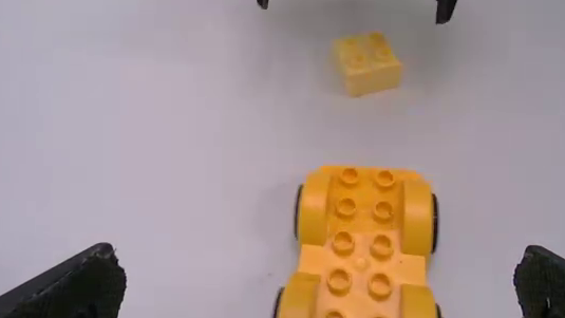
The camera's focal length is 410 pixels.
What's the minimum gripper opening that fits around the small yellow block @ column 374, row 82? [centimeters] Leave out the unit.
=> 3.5
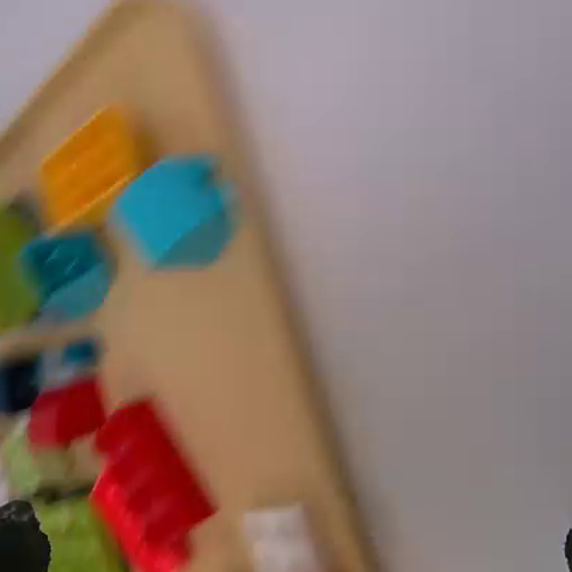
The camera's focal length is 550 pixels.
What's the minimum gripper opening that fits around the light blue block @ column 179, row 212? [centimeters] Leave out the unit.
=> 4.3
